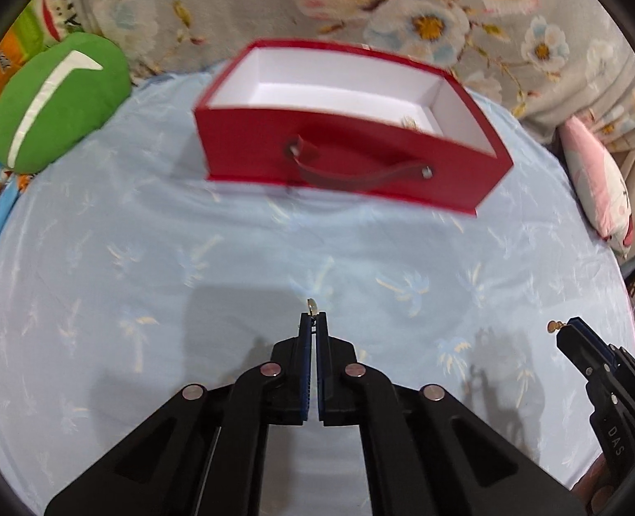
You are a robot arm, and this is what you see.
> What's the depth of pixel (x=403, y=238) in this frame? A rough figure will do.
About 24cm.
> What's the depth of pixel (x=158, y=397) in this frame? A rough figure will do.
About 14cm.
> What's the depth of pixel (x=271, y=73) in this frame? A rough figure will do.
About 34cm.
